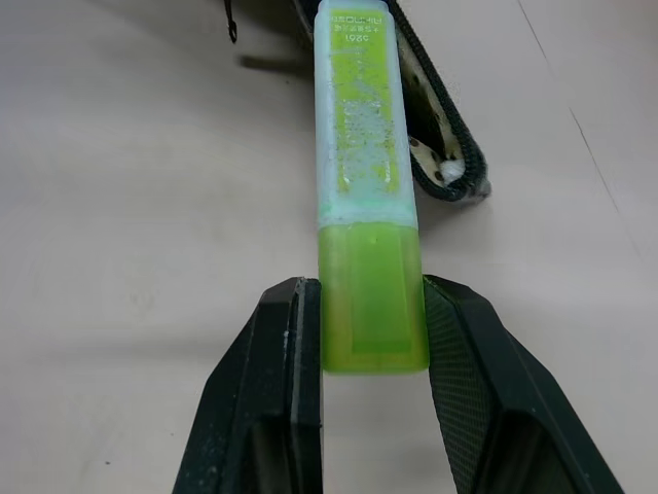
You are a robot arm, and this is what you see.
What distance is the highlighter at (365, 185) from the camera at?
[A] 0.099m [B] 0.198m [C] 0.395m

[A]

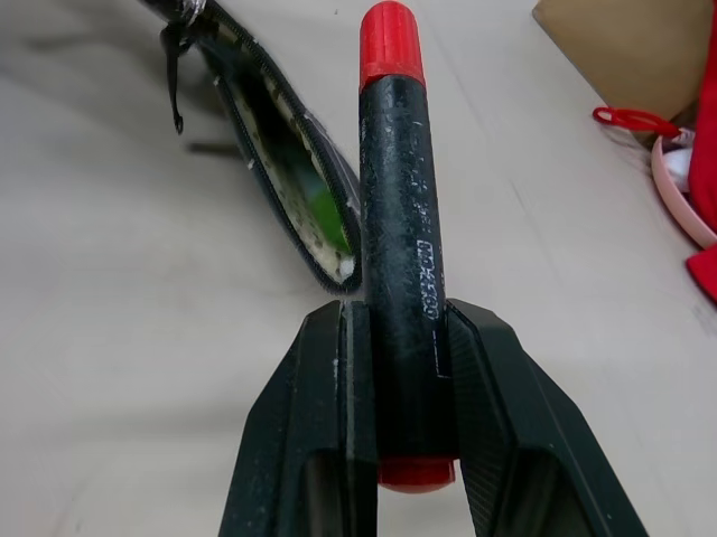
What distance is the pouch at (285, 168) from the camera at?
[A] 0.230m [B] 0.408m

[A]

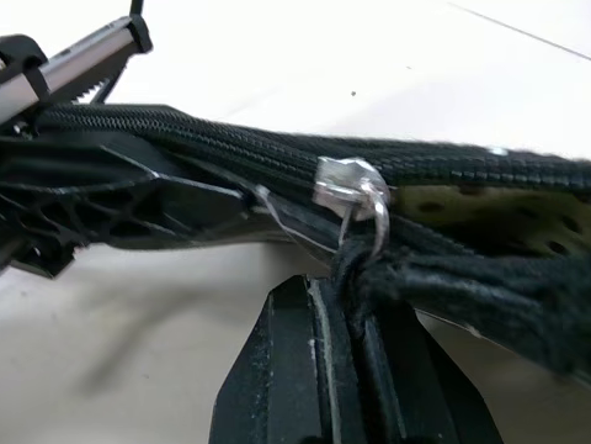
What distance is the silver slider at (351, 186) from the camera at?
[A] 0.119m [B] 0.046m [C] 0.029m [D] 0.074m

[D]

